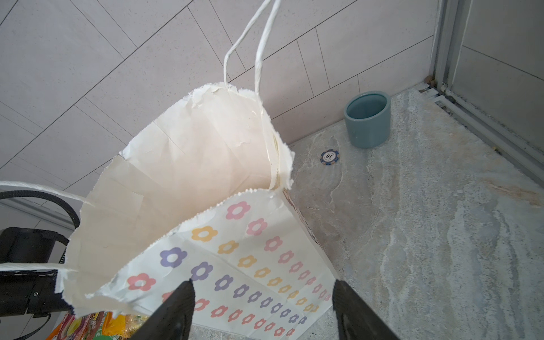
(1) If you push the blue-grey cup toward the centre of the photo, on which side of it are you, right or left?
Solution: right
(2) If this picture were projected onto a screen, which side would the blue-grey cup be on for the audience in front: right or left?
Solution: right
